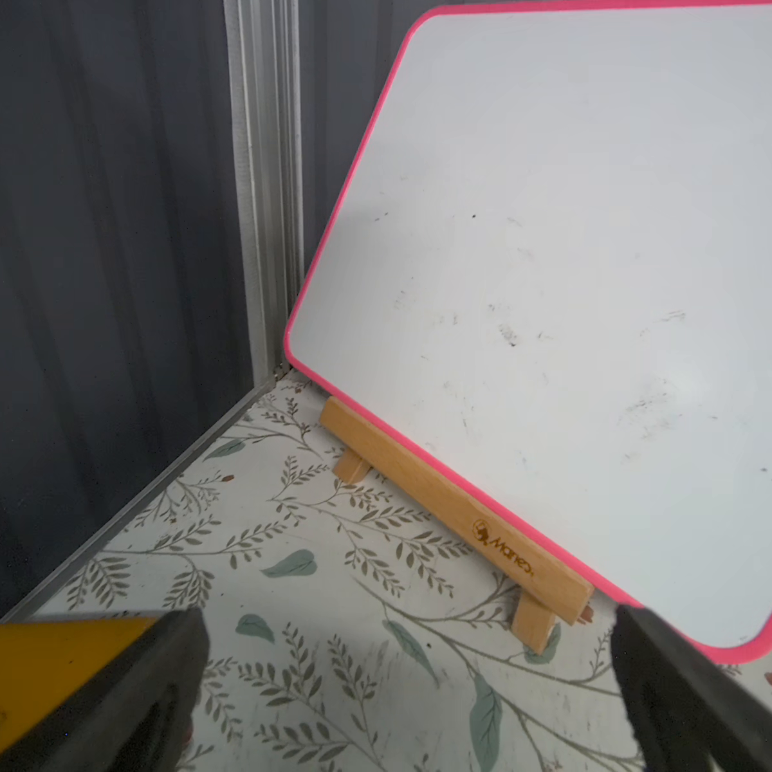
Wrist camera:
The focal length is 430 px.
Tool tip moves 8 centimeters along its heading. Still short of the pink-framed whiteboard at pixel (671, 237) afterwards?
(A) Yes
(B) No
A
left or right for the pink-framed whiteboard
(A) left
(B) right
B
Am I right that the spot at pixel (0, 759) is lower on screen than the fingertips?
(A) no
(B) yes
B
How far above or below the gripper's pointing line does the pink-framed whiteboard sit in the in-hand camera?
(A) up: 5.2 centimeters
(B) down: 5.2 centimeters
A
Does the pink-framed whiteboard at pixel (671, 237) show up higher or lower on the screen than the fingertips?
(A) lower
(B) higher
B
